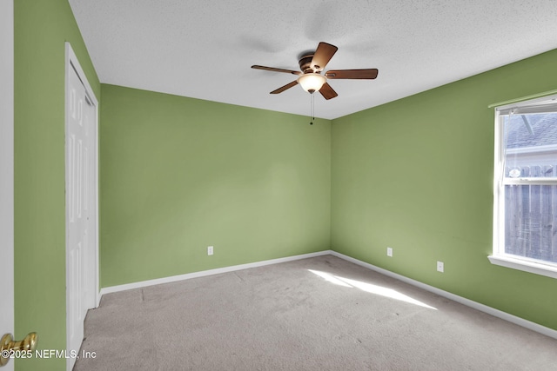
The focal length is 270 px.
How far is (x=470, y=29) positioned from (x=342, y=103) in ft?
6.14

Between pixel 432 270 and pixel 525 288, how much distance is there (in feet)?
2.85

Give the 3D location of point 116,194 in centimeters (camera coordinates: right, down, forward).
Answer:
(-187, 10, 310)

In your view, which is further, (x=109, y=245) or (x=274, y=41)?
(x=109, y=245)

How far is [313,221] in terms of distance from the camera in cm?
459

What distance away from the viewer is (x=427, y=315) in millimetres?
2605

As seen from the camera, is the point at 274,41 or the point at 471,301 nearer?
the point at 274,41

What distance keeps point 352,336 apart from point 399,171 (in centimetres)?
217

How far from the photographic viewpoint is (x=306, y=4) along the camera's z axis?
171 centimetres

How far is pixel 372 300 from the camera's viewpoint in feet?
9.63

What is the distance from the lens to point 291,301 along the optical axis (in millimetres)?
2916

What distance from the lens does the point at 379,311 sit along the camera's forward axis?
8.83ft

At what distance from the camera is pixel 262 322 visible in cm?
248

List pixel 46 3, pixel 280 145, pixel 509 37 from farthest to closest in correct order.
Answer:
1. pixel 280 145
2. pixel 509 37
3. pixel 46 3

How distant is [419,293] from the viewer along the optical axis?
312 cm

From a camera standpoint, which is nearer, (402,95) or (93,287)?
(93,287)

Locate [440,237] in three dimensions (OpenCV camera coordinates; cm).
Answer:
(187, 60, 309)

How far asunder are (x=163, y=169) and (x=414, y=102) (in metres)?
3.24

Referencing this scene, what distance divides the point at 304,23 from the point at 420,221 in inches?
104

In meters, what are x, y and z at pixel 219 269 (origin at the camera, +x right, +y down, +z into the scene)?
(-0.82, 1.17, 3.73)

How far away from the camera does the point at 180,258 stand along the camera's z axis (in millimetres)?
3471

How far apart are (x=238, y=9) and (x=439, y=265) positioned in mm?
3246

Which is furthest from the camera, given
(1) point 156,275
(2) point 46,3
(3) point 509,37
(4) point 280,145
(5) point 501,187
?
(4) point 280,145
